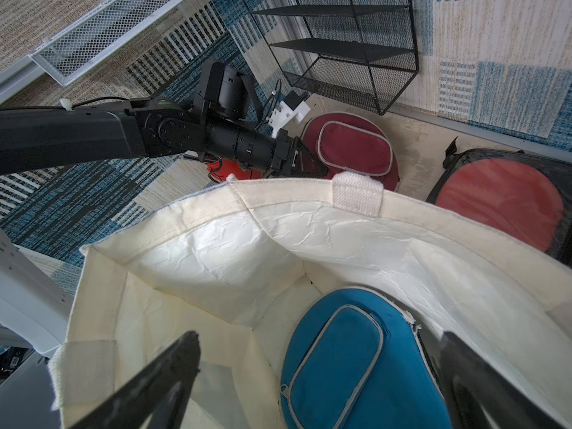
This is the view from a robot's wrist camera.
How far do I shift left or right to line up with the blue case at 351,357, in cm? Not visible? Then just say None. 4.0 centimeters to the right, approximately.
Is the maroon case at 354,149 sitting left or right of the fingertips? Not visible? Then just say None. Right, judging by the image.
